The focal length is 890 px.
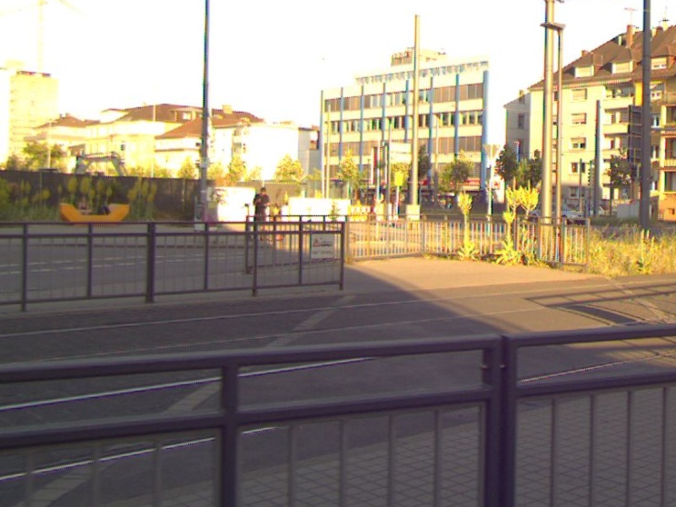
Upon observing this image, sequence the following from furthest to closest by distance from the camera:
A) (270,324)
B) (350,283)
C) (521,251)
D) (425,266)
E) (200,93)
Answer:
(200,93) → (521,251) → (425,266) → (350,283) → (270,324)

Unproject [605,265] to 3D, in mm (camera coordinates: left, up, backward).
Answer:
(-4960, -242, -16108)

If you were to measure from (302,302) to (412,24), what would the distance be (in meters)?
37.2

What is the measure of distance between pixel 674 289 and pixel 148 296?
7259mm

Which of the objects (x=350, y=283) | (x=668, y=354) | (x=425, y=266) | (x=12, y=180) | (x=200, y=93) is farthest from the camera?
(x=12, y=180)

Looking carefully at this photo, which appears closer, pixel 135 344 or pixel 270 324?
pixel 135 344

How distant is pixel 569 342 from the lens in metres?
8.20

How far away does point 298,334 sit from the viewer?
850 cm

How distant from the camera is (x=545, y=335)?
850 cm

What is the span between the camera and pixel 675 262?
17.5 meters

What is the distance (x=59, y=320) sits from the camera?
375 inches

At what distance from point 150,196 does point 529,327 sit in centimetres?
4269

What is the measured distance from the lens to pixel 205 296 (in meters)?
11.2

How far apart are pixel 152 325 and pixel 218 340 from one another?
1164 mm

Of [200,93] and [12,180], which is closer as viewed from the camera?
[200,93]

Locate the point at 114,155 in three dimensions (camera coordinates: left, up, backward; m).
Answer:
(12.97, 5.62, -55.57)

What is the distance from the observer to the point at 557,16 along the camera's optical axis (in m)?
17.0

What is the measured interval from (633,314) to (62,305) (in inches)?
248

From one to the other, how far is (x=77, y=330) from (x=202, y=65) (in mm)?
20471

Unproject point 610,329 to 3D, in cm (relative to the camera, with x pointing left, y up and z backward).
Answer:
(-278, -75, -890)

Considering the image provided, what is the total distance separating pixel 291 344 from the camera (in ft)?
26.2

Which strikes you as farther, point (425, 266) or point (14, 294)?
point (425, 266)

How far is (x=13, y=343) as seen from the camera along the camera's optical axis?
27.0 ft
